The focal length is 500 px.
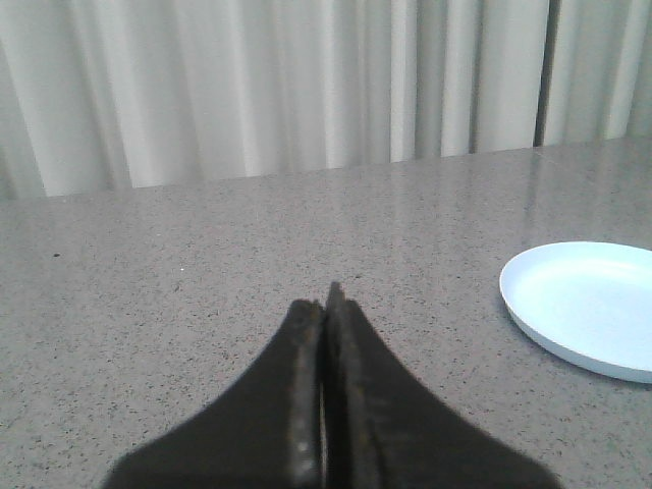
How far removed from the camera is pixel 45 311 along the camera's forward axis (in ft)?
1.587

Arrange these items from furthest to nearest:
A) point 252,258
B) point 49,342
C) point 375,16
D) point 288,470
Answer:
point 375,16, point 252,258, point 49,342, point 288,470

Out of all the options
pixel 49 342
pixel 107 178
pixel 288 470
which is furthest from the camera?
pixel 107 178

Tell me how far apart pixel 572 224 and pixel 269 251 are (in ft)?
1.142

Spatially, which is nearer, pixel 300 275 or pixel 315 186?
pixel 300 275

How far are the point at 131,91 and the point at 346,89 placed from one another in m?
0.314

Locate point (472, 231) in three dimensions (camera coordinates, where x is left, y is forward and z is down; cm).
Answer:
(-16.8, 57.7, 1.1)

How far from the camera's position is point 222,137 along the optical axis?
2.572 feet

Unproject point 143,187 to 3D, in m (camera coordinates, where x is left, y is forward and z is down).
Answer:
(0.287, 0.785, -0.053)

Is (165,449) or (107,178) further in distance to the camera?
(107,178)

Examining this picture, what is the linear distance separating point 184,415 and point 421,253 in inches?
11.50

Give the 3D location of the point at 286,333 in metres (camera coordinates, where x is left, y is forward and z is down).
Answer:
(0.008, 0.101, 0.023)

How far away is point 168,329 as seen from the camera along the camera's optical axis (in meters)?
0.444

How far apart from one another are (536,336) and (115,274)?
41.8 centimetres

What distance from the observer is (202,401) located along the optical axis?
36.2 centimetres

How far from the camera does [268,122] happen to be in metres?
0.782

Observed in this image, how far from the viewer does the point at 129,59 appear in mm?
696

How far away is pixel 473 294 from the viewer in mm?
462

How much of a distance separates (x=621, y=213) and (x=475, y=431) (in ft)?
2.046

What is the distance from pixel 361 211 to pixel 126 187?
0.394 meters

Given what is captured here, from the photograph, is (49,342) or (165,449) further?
(49,342)

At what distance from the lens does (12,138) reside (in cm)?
74.6

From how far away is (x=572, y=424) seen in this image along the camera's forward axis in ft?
1.064
